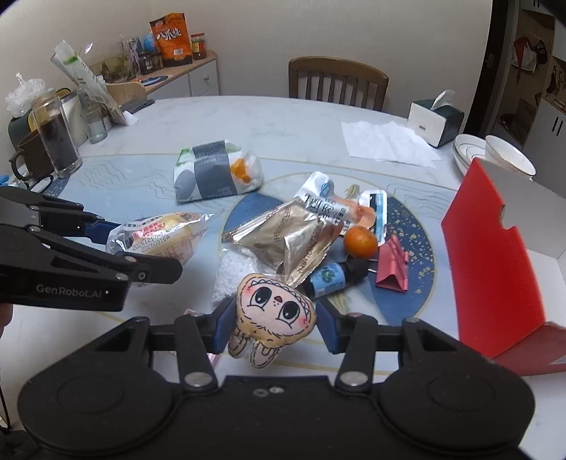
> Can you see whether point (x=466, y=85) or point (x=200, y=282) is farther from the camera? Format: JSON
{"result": "point (x=466, y=85)"}
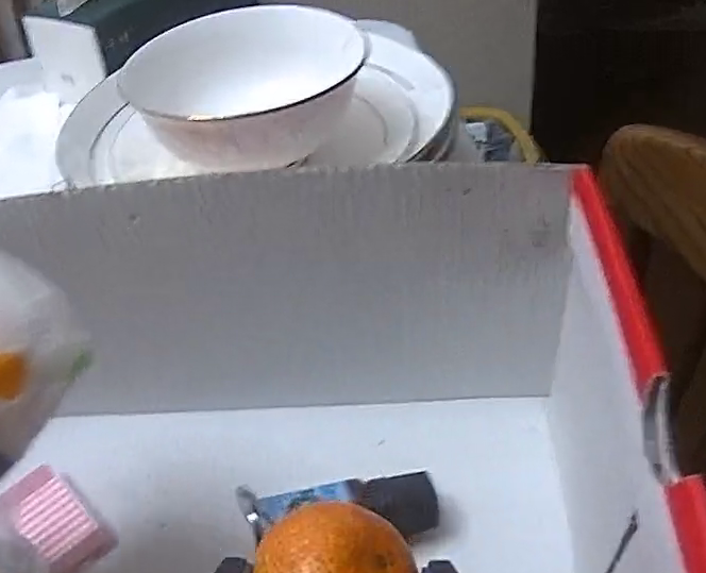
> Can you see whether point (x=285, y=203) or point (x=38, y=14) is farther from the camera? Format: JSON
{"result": "point (x=38, y=14)"}
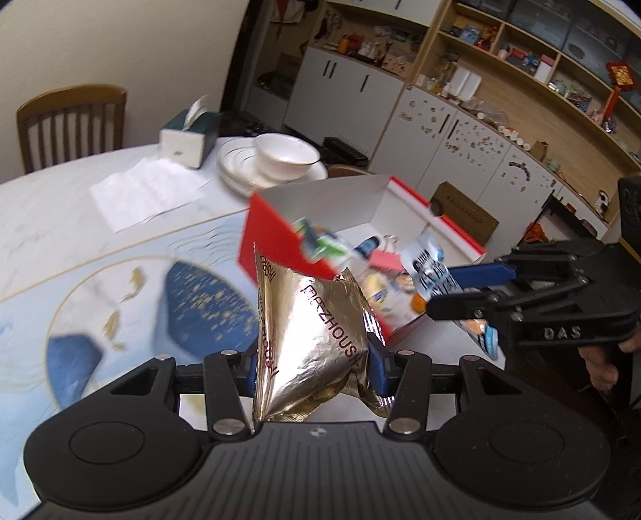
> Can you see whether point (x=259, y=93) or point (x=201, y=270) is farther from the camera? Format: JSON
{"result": "point (x=259, y=93)"}
